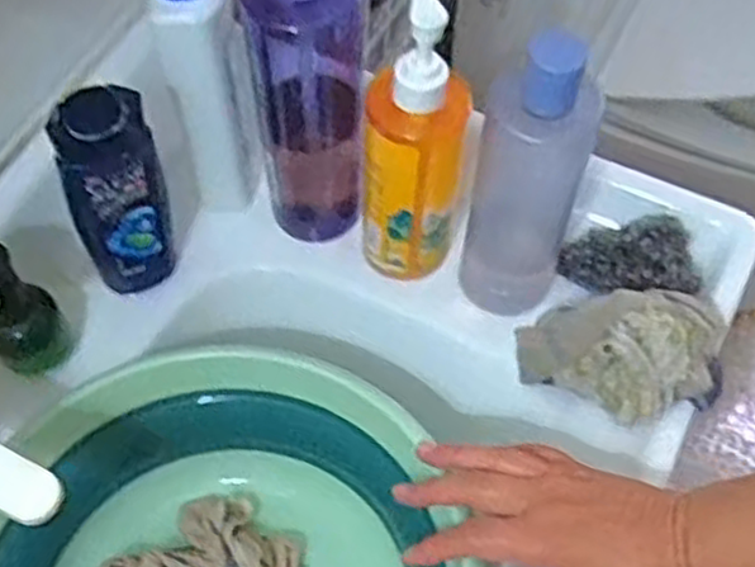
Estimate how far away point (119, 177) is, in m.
0.549
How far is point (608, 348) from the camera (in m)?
0.521
